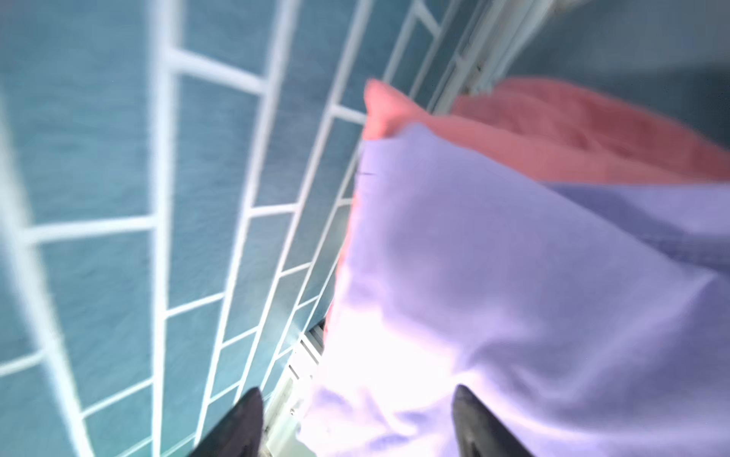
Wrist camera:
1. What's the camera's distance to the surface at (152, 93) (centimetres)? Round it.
Somewhere near 9 centimetres.
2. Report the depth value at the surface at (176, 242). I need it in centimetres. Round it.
Estimated at 13 centimetres.
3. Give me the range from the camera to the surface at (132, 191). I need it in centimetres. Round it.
10 centimetres.
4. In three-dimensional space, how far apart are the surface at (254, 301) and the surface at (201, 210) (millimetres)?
I'd say 105 millimetres.
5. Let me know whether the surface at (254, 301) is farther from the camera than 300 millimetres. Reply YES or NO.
NO
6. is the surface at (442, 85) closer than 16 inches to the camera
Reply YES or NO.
YES
